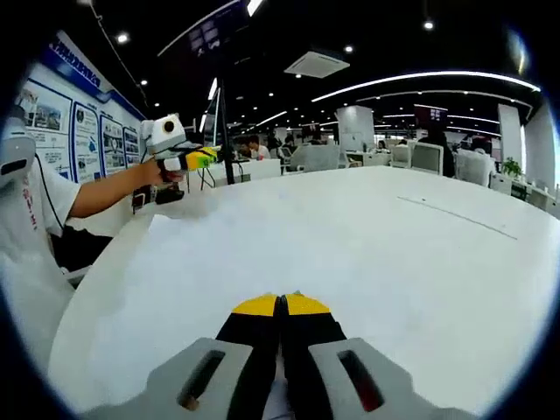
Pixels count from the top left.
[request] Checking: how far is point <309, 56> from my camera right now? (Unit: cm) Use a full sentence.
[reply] The distance from the camera to point <309, 56> comes out to 216.9 cm.
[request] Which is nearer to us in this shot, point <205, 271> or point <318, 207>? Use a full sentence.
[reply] The nearer to the camera, of point <205, 271> and point <318, 207>, is point <205, 271>.
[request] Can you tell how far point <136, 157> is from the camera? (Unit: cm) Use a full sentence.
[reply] From where the picture was taken, point <136, 157> is about 299.2 cm away.
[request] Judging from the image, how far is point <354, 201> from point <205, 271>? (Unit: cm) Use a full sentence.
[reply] Between point <354, 201> and point <205, 271>, the distance is 28.4 cm.
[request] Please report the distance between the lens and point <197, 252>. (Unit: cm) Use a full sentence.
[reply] The distance from the camera to point <197, 252> comes out to 19.6 cm.
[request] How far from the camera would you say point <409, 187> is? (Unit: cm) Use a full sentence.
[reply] The camera is separated from point <409, 187> by 41.5 cm.
